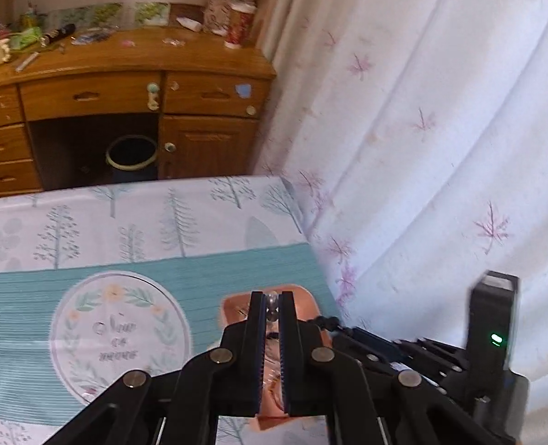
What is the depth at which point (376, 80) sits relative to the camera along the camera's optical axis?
458mm

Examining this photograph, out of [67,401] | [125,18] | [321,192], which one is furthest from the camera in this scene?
[125,18]

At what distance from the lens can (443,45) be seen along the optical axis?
317mm

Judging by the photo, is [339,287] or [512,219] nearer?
[512,219]

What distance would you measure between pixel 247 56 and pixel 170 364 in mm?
937

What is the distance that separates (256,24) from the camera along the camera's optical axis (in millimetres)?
902

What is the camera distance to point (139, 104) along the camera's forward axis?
29.68 inches

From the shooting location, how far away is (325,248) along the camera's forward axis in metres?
0.695

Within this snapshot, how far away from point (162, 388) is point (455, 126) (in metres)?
0.439

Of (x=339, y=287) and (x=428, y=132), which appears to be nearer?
(x=428, y=132)

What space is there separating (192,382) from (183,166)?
40.43 inches

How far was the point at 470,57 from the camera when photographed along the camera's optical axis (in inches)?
11.08

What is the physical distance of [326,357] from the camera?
0.076 m

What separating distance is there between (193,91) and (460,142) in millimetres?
746

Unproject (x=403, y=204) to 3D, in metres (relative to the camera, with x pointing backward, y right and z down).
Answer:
(-0.447, 0.222, -0.031)

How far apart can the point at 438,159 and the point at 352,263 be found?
0.354 m

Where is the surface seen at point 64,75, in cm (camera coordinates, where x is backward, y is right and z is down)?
(-57.3, -61.5, -43.4)

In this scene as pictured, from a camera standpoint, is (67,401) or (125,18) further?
(125,18)

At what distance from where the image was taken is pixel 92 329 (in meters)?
0.304

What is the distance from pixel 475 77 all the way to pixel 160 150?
942 millimetres

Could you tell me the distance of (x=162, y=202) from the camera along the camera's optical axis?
469 millimetres

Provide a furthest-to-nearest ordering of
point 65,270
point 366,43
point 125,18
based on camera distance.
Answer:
point 125,18, point 366,43, point 65,270

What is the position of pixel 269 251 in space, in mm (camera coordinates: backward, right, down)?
(-473, -7, 48)
